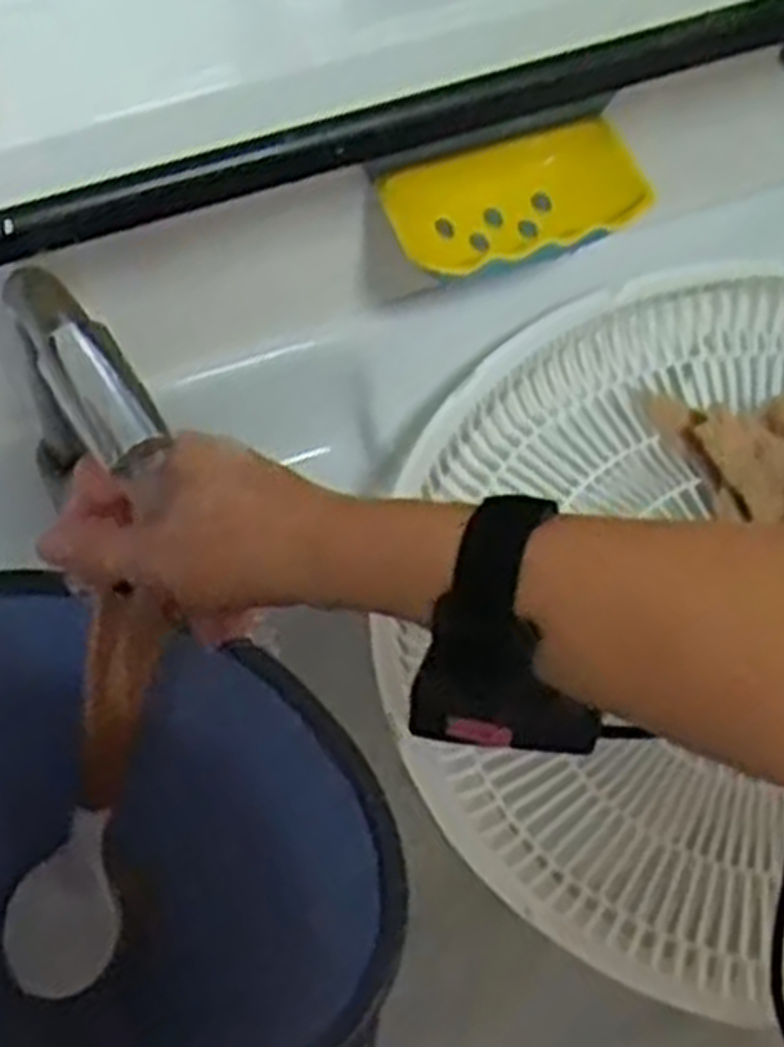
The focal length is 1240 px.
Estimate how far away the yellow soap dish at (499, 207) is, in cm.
59.4
